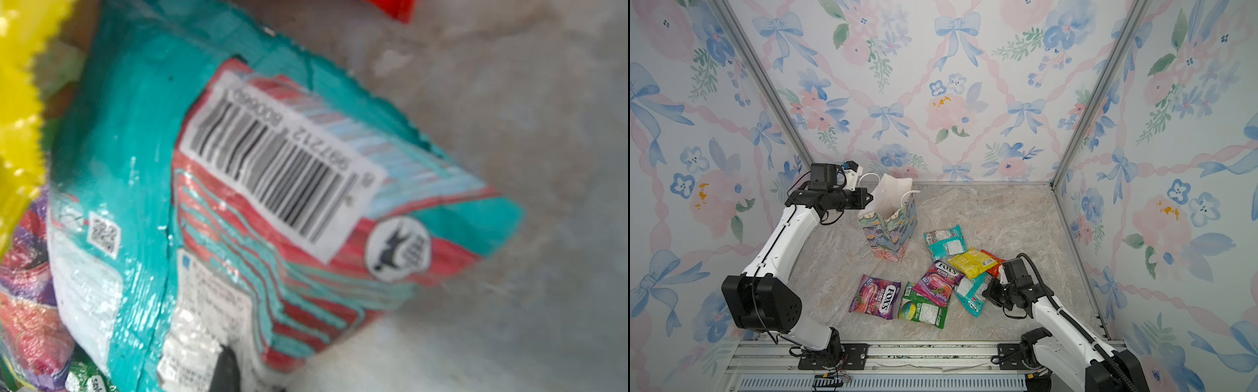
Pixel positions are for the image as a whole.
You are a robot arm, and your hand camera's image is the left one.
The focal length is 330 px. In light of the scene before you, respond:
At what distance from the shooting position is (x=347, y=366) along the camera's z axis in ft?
0.393

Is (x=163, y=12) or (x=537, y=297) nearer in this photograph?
(x=163, y=12)

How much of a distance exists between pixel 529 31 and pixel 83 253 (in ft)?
0.375

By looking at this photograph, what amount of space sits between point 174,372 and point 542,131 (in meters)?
0.098

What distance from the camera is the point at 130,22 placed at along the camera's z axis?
0.064 meters

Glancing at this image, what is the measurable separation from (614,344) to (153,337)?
0.343 ft

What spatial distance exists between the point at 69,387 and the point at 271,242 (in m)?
0.205

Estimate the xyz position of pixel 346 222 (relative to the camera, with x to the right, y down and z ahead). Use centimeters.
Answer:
(0.5, 0.4, 5.8)

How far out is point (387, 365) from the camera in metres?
0.113

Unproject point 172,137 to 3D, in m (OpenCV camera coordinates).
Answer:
(-0.029, -0.011, 0.063)

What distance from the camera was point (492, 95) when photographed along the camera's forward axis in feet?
0.257

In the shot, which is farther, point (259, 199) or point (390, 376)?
point (390, 376)

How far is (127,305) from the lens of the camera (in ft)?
0.271

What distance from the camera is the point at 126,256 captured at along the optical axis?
7.8cm

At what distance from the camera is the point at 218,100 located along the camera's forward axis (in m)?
0.062

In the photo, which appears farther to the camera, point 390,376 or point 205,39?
point 390,376

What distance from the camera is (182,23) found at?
0.069 m
